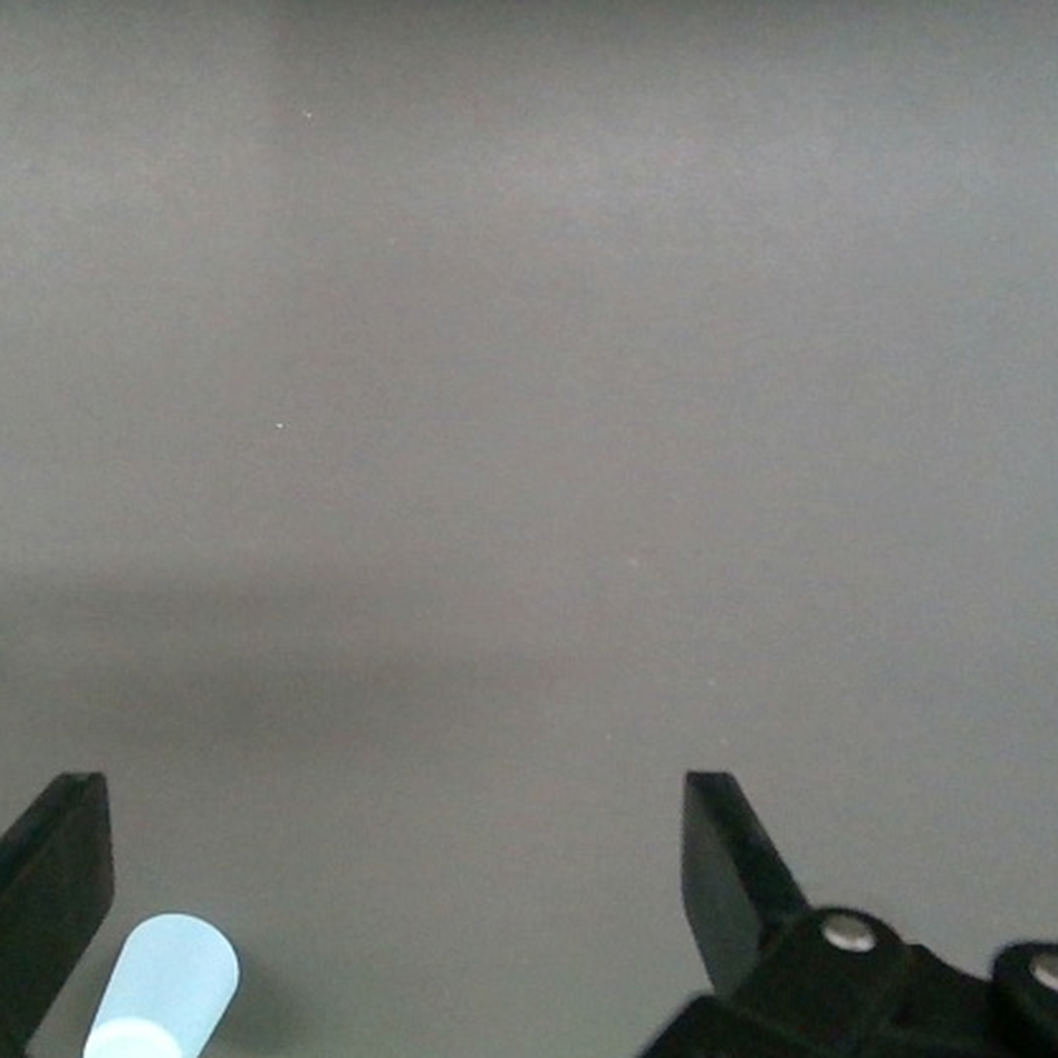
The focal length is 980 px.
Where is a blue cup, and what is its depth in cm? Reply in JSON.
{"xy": [157, 996], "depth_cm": 55.1}
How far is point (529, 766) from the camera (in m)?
0.588
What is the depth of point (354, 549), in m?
0.570
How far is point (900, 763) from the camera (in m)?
0.578
